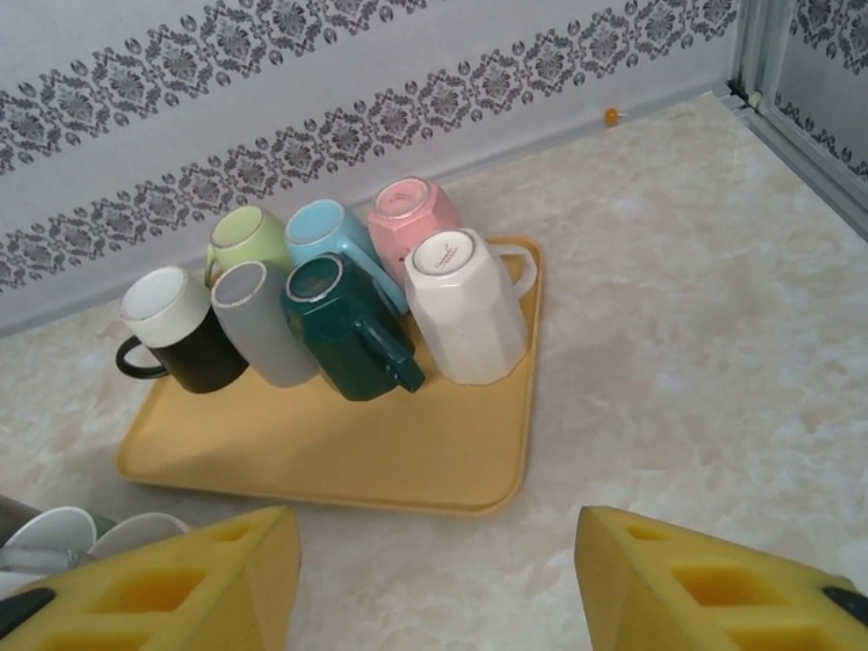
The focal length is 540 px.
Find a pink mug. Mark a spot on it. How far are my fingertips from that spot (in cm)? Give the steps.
Where the fingertips would meet: at (437, 532), depth ≈ 9.3 cm
Pink mug: at (411, 213), depth ≈ 41.4 cm
Ahead = object depth - fingertip depth = 41.4 - 9.3 = 32.1 cm
Right of the fingertips ≈ -1.8 cm
Down from the fingertips ≈ -12.6 cm
Distance = √(ahead² + right² + down²) = √(32.1² + (-1.8)² + (-12.6)²) = 34.5 cm
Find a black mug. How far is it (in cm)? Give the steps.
Location: (176, 339)
Opposite edges: (137, 281), (197, 392)
Size in the image = √((197 - 137)² + (392 - 281)²) = 126 px
True size ≈ 11.6 cm
Distance = focal length · true size / size in the image = 540 · 11.6 / 126 = 49.7 cm
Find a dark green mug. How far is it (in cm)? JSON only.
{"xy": [346, 332], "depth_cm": 39.8}
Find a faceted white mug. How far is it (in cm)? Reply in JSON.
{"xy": [461, 305], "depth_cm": 36.6}
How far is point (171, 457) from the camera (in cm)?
48.2
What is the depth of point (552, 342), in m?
0.440
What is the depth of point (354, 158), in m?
0.624
